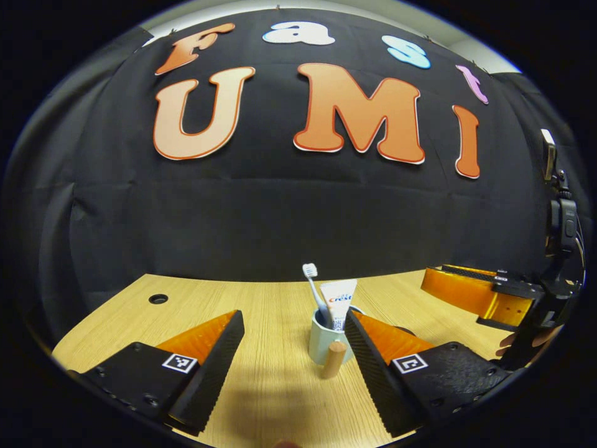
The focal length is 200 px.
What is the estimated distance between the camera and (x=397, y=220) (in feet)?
1.782

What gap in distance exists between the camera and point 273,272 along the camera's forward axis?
21.47 inches

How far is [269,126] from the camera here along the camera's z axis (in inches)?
17.31

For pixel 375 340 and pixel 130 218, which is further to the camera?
pixel 130 218

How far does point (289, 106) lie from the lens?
1.411 feet

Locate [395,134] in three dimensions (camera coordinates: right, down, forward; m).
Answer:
(0.274, -0.286, 0.462)

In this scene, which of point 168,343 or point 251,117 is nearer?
point 168,343

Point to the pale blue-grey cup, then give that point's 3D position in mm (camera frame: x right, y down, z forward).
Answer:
(325, 341), at (40, 190, 237)

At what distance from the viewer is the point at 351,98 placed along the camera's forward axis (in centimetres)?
42.9

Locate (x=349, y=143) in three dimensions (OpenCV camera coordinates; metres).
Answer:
(0.133, -0.238, 0.468)

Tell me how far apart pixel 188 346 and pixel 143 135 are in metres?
0.638

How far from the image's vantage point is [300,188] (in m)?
0.491

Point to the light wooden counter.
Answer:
(266,386)

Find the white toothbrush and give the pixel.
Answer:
(314, 287)

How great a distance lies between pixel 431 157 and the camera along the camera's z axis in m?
0.487

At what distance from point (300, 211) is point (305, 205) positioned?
22 millimetres

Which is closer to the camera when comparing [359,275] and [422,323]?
[422,323]

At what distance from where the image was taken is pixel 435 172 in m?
0.499

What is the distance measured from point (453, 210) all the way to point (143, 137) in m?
1.047

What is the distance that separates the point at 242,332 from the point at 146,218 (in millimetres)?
537
